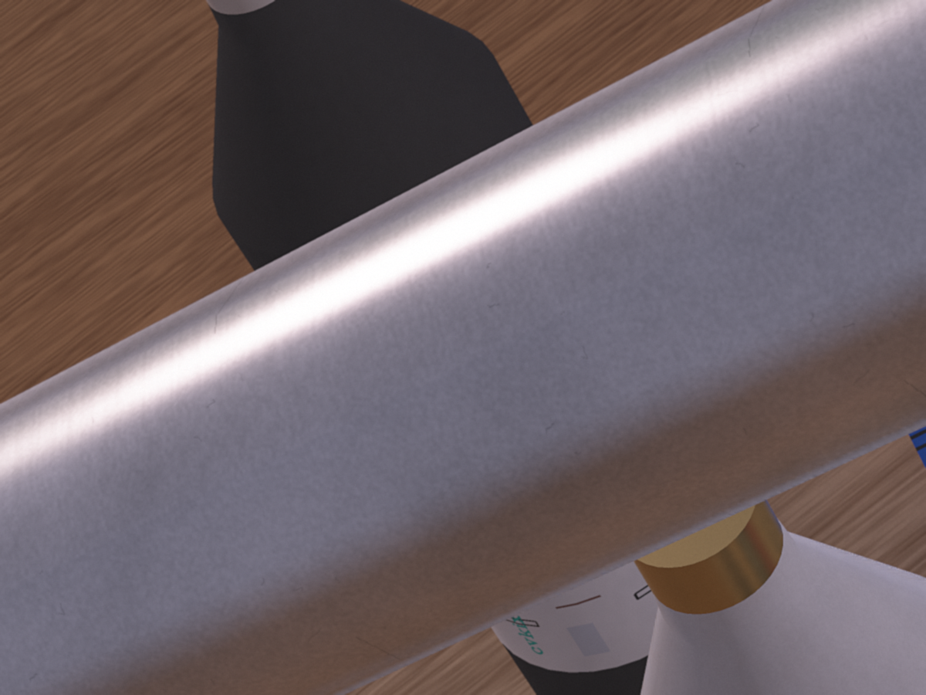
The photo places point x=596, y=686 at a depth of 108 cm.
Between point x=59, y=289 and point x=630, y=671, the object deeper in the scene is point x=59, y=289.
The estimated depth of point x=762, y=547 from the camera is 72 cm.
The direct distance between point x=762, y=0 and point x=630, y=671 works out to 134 cm.
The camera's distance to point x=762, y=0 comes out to 237 cm.
